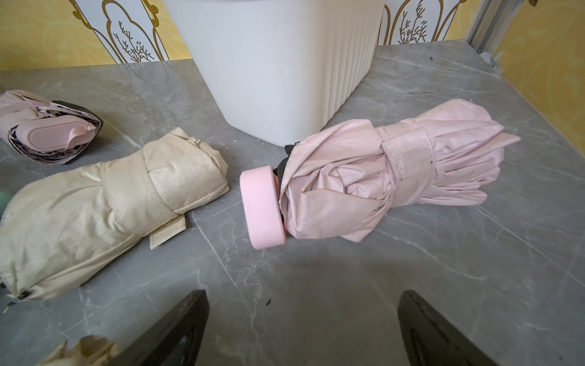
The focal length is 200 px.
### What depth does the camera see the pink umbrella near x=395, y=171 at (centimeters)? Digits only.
13.8

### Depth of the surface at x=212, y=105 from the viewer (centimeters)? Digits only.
30.5

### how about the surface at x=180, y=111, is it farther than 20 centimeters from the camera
Yes

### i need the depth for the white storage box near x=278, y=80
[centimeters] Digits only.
16.5

